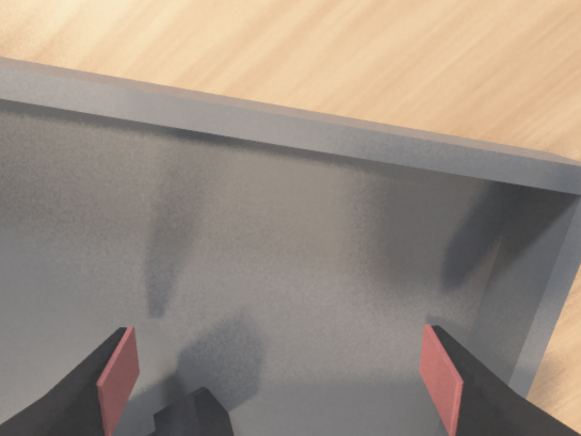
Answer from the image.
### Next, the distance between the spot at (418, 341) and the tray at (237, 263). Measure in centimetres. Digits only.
7

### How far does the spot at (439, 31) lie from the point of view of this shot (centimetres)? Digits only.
14

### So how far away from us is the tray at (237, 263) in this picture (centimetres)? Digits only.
15

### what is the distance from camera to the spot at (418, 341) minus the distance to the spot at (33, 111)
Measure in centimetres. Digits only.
3

